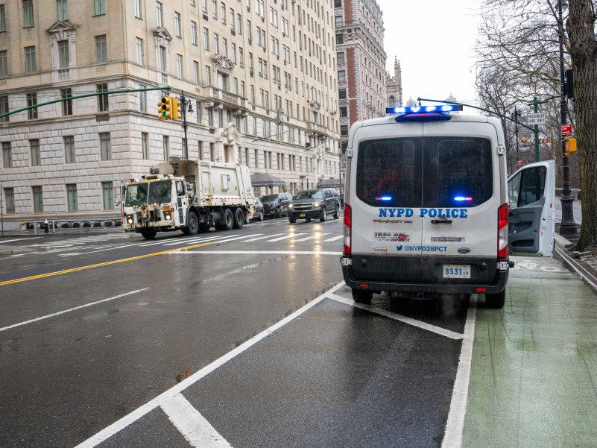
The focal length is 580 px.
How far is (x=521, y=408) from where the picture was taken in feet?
14.3

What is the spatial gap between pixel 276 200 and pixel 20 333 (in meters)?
35.0

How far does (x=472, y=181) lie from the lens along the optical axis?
706 cm

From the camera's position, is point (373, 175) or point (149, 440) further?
point (373, 175)

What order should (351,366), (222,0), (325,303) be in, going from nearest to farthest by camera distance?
(351,366) → (325,303) → (222,0)

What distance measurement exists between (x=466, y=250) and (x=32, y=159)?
131ft

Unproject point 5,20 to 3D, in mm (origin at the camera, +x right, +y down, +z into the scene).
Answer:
(-21041, -14615, 40891)

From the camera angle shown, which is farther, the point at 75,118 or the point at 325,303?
the point at 75,118

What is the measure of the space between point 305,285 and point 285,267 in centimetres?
248

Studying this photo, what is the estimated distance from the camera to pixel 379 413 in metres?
4.25

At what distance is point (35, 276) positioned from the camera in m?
12.8

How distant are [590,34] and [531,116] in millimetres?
11376

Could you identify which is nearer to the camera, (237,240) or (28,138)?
(237,240)

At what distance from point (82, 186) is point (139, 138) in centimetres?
528

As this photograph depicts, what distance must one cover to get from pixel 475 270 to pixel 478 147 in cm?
149

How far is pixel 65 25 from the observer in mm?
38554

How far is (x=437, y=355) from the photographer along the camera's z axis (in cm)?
569

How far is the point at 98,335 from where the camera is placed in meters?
6.76

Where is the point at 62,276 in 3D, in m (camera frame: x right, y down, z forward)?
(-5.10, 1.14, 12.46)

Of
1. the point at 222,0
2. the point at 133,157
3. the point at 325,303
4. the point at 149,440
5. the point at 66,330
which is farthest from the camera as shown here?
the point at 222,0

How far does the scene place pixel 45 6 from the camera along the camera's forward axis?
39690 millimetres

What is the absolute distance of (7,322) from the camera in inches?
304

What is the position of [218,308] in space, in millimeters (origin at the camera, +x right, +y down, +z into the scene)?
(-1135, 1196, 8248)
